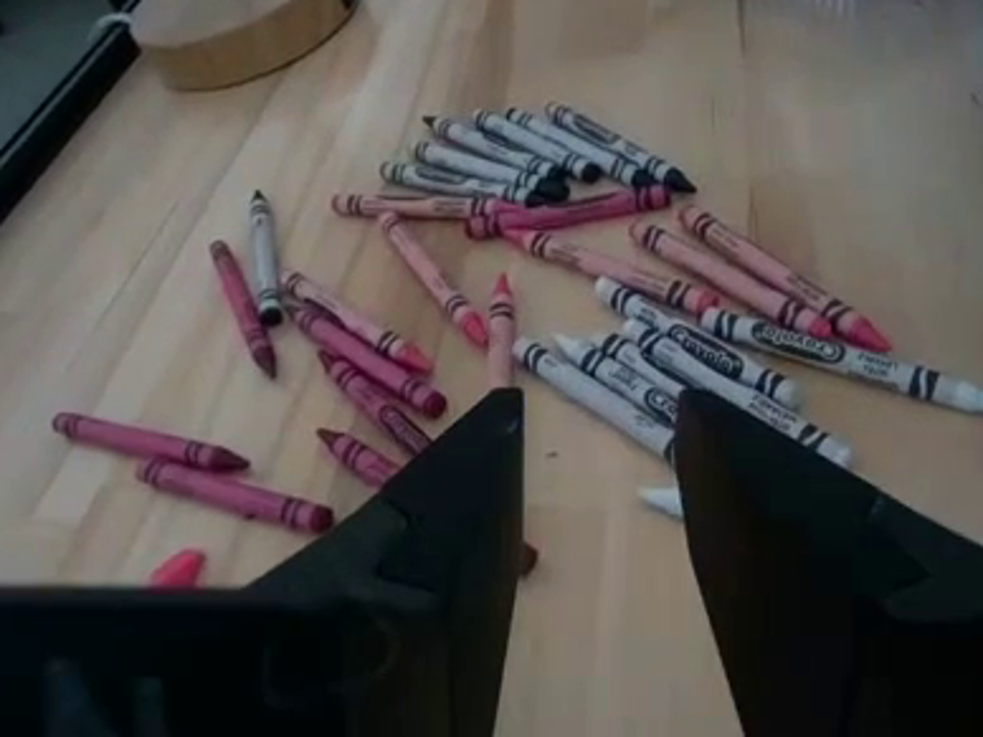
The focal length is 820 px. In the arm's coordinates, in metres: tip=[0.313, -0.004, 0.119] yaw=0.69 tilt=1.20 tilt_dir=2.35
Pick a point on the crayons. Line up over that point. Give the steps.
Crayons: at (591, 264)
Spot straight below the gripper: below the image
Offset right in the image ≈ -0.012 m
Offset up in the image ≈ 0.163 m
Image right, in the arm's axes = (cos(yaw), sin(yaw)) = (cos(0.69), sin(0.69)) = (0.771, 0.637)
Image up, in the arm's axes = (-sin(yaw), cos(yaw)) = (-0.637, 0.771)
Move = offset right · image right + offset up · image up = -0.012 · (0.771, 0.637) + 0.163 · (-0.637, 0.771) = (-0.113, 0.118) m
Goal = tip + move = (0.313, -0.004) + (-0.113, 0.118) = (0.200, 0.114) m
Length of the move = √((-0.113)² + 0.118²) = 0.163 m
Already lined up (within 0.02 m)? 0.163 ≥ 0.02, so no
